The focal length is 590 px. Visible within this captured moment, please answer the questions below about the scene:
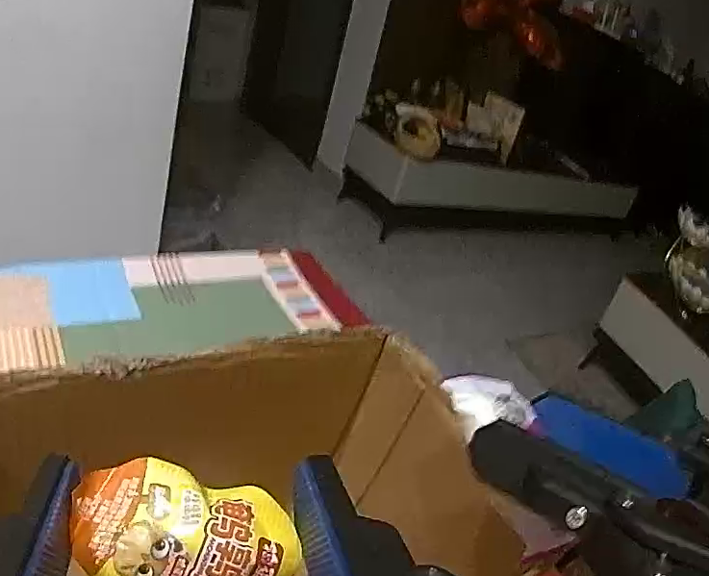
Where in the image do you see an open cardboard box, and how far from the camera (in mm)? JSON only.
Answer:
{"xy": [195, 398], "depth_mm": 257}

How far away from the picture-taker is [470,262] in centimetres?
256.6

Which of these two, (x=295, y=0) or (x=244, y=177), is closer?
(x=244, y=177)

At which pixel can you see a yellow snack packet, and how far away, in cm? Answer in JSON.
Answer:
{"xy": [186, 552], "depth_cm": 9.4}

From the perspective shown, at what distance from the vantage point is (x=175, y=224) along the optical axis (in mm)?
1666

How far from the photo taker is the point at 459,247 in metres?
2.67

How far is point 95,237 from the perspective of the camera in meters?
1.36

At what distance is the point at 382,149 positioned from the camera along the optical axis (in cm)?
237.4

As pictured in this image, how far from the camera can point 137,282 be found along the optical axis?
20.91 inches

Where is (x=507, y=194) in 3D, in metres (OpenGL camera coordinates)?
(0.733, 0.431, -2.703)

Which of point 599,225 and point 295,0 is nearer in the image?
point 295,0

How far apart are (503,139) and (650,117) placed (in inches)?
57.10

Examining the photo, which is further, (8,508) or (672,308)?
(672,308)

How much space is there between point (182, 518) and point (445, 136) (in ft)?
7.84

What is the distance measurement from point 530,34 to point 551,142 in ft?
2.58

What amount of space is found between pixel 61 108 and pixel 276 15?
230.4 centimetres

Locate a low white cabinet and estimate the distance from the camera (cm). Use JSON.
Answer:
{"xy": [484, 187], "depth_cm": 258.3}

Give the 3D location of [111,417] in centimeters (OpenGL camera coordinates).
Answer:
(-10.4, -5.7, -23.5)

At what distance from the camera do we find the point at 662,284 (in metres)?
1.99

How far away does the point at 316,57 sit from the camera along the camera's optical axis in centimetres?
282.9
